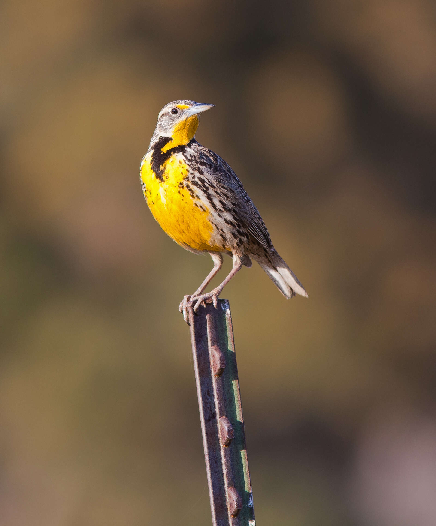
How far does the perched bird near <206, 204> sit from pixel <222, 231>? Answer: Straight line: 2.8 centimetres.
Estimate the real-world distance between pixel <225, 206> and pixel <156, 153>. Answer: I'd say 7.0 centimetres.
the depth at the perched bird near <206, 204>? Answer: Around 70.8 centimetres.
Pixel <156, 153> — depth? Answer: I'd say 72.3 centimetres.
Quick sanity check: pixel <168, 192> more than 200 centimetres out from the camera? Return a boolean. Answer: false
